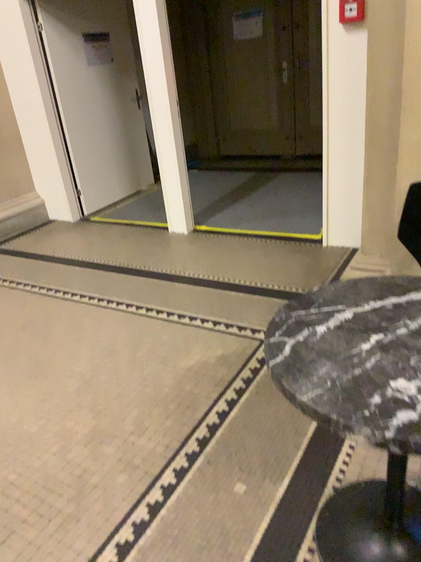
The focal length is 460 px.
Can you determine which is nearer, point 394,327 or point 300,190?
point 394,327

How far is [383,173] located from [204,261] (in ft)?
4.88

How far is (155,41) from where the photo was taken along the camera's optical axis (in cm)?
346

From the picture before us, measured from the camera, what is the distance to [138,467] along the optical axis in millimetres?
1717

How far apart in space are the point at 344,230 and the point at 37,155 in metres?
3.06

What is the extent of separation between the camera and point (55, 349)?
2.53 m

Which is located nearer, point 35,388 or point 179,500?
point 179,500

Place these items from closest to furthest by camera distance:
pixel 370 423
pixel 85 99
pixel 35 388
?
pixel 370 423 < pixel 35 388 < pixel 85 99

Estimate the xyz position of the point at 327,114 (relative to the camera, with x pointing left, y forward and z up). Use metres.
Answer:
(-0.76, 3.01, 1.04)

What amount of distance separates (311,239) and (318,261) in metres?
0.38

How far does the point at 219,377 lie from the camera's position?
2146mm

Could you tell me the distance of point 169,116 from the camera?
3713 millimetres

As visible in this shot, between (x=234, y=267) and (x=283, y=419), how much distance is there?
151 centimetres

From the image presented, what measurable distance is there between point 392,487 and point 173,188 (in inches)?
116

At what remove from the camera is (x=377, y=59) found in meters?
2.00

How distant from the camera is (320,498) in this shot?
1.51 metres

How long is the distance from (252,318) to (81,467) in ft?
3.95

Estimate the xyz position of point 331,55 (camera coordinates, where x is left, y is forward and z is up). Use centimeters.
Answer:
(-76, 289, 137)

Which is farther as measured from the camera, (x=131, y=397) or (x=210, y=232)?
(x=210, y=232)

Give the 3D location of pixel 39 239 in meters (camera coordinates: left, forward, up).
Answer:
(1.55, 4.24, 0.32)

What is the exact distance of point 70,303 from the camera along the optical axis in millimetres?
3010

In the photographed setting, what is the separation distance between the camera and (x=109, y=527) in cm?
150

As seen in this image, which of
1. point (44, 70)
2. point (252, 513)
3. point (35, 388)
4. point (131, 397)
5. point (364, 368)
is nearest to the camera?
point (364, 368)
